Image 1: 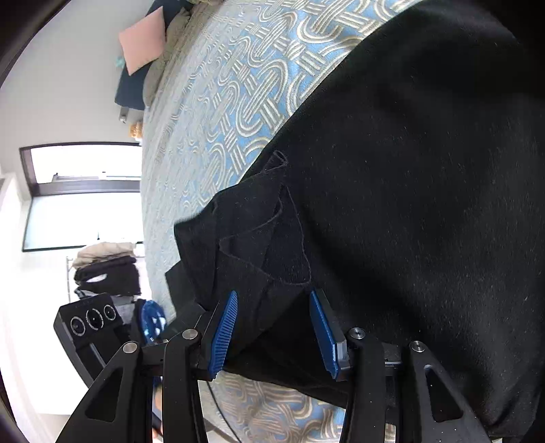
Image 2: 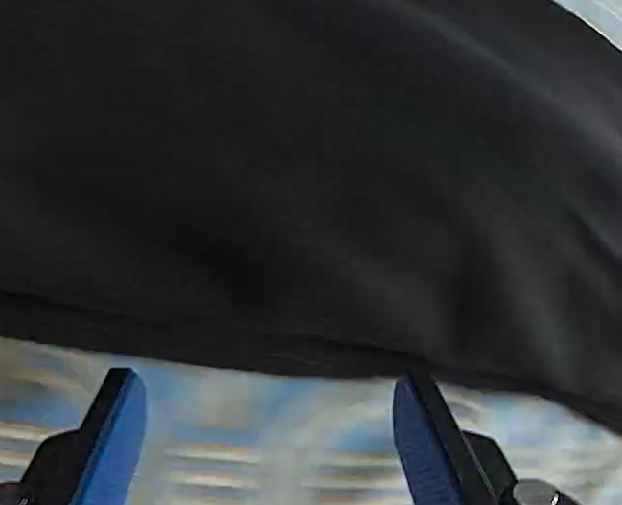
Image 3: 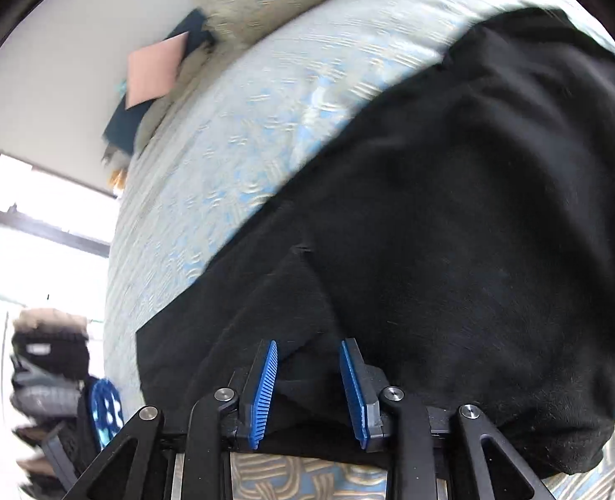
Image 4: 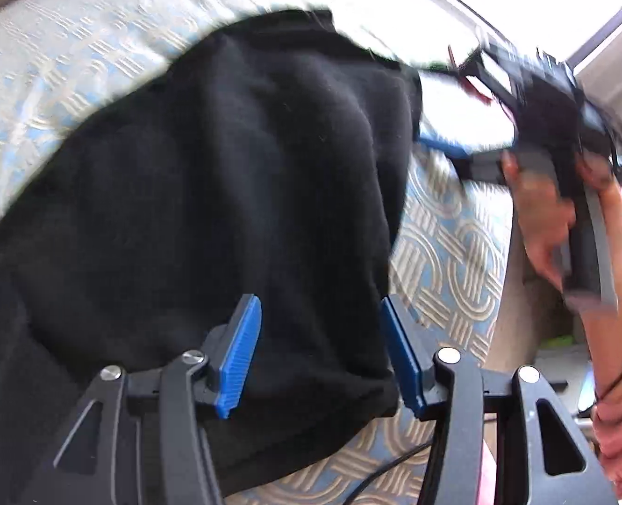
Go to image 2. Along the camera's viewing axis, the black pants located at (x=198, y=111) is 14.6 cm out.
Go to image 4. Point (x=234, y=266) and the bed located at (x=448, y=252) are 17.1 cm apart.
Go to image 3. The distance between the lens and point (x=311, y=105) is 27.8 cm.
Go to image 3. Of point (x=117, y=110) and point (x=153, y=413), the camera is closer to point (x=153, y=413).
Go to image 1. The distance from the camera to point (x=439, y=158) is 7.5 cm.
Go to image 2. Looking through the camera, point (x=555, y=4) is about 23.2 cm away.
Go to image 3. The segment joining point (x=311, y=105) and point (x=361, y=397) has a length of 30.5 cm.
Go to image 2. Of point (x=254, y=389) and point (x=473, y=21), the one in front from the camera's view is point (x=254, y=389).
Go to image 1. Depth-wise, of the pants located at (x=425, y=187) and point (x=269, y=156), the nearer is the pants located at (x=425, y=187).
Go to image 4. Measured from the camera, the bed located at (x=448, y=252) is 21.8 cm away.
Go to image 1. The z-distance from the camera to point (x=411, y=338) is 8.5 cm.
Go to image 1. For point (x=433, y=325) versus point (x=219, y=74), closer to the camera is point (x=433, y=325).
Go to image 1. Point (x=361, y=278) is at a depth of 10.9 cm.
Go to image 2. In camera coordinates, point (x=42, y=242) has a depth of 12.5 cm.
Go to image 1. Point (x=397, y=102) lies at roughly 8.6 cm from the camera.
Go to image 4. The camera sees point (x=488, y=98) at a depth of 35.4 cm.
